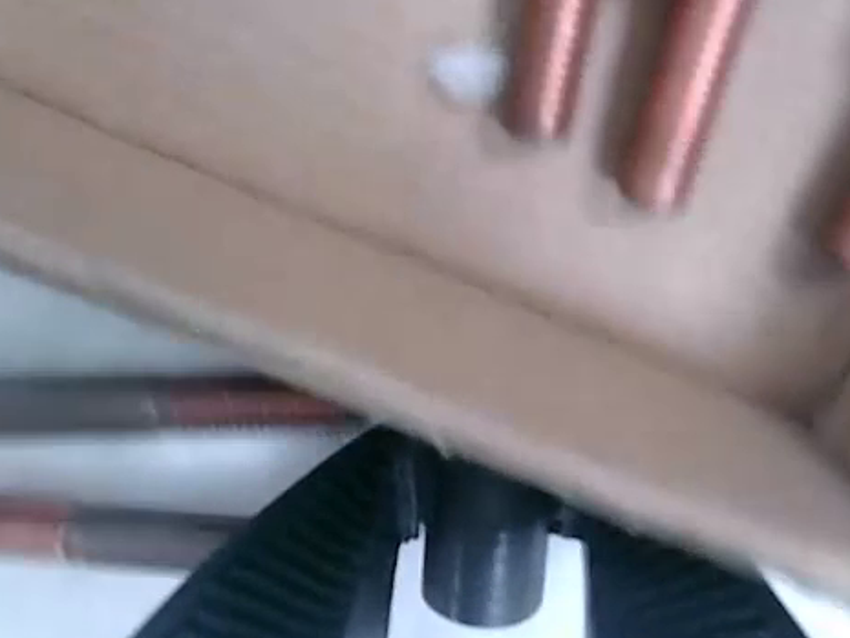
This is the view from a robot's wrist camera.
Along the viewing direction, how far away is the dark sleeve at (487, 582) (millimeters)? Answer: 119 mm
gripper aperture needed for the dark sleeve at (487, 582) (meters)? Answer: 0.018 m
